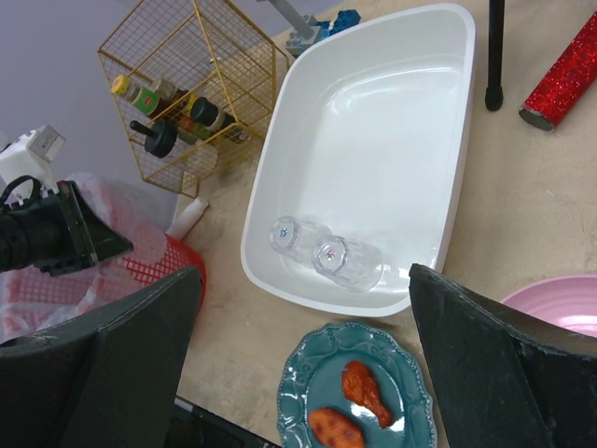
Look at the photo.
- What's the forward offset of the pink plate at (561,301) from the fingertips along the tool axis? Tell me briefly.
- 74 mm more.
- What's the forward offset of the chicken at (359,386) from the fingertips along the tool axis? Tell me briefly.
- 39 mm more.
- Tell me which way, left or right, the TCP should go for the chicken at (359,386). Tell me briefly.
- My answer: right.
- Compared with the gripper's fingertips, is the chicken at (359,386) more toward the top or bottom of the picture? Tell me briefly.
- The chicken at (359,386) is nearer the bottom of the picture than the gripper's fingertips.
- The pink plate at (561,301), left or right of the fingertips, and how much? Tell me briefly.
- About 225 mm right, I think.
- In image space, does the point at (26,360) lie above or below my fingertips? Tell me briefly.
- In the photo, the point at (26,360) is below the fingertips.
